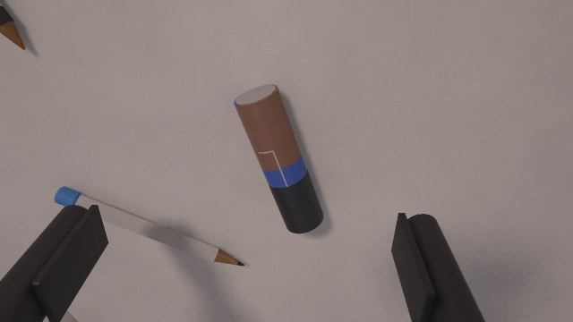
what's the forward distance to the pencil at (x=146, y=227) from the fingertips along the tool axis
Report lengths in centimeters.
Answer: About 3.3cm, forward only.
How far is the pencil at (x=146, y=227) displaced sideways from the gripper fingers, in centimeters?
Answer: About 5.5cm to the left.
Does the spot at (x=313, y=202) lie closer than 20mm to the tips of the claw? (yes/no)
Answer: no
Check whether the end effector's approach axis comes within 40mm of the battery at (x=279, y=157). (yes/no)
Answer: yes
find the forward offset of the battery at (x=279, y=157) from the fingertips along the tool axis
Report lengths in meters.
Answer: About 0.021m along the axis.
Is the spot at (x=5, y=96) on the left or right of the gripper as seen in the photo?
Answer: Left, as far as I can tell.
